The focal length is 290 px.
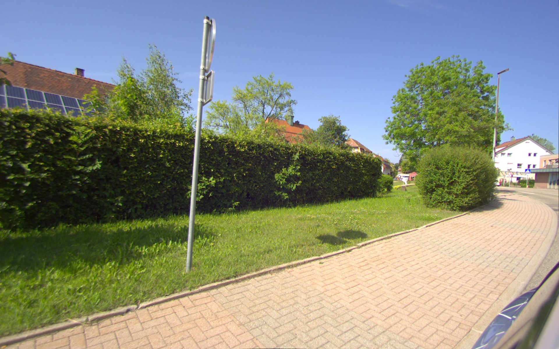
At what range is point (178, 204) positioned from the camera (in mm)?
7350

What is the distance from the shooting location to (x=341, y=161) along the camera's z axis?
12357mm

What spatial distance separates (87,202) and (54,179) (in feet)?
2.48

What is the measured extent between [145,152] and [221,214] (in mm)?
2328

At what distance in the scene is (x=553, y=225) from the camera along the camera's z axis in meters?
8.08

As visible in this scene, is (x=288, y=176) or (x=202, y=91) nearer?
(x=202, y=91)

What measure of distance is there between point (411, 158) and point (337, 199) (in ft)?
53.9

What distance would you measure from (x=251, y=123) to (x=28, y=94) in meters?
23.8

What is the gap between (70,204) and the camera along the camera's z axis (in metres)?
5.81

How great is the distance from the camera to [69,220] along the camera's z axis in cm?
587

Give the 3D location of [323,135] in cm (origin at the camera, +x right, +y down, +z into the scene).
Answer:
(487, -358, 2976)

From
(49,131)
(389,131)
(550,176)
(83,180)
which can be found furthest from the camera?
(550,176)

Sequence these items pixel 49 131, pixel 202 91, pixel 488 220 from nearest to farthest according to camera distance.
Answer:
1. pixel 202 91
2. pixel 49 131
3. pixel 488 220

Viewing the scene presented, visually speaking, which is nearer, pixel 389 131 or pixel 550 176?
pixel 389 131

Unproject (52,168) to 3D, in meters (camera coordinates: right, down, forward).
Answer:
(-4.29, -0.06, 5.54)

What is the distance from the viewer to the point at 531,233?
6876 mm

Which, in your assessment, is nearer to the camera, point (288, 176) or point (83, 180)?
point (83, 180)

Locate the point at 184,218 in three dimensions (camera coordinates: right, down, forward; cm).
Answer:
(-214, 106, 678)

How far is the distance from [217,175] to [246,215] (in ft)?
4.72

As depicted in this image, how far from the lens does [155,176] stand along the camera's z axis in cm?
685

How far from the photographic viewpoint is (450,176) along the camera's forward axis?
9618mm

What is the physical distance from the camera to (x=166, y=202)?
7.28 meters

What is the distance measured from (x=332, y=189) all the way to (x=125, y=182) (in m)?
7.82
